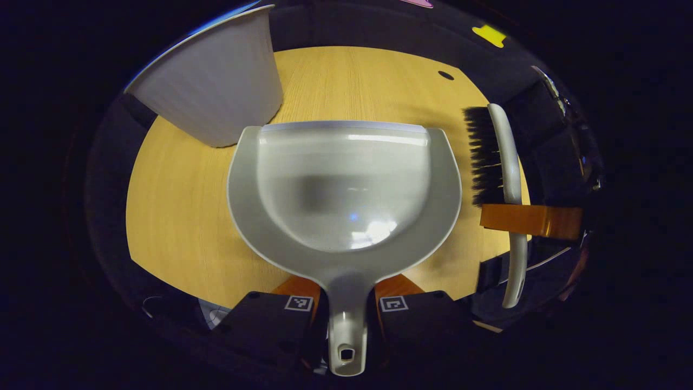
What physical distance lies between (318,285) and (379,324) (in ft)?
0.159

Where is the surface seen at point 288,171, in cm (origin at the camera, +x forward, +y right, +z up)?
(12.6, -4.4, 2.2)

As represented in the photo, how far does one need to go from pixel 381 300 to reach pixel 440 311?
3.1 cm

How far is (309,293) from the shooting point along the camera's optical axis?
0.266 feet

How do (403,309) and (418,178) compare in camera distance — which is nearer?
(403,309)

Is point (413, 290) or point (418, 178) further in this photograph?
point (418, 178)

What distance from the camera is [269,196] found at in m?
0.125

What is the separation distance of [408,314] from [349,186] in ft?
0.336

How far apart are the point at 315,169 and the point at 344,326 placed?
0.128 metres

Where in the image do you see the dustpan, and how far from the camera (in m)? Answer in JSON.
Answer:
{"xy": [344, 184], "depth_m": 0.128}

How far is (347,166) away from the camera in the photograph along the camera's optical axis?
0.419 feet

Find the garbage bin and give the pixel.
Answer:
[217,81]

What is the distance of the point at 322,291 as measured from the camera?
8.5 centimetres

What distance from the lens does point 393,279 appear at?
0.092m

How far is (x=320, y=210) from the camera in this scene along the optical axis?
12.6 cm

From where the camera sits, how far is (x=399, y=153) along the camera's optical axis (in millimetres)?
129

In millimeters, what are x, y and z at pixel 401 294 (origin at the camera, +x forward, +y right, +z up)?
(76, 30, -61)

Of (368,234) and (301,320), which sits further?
(368,234)

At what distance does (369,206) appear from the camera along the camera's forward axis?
0.417 feet

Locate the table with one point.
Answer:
(178, 216)
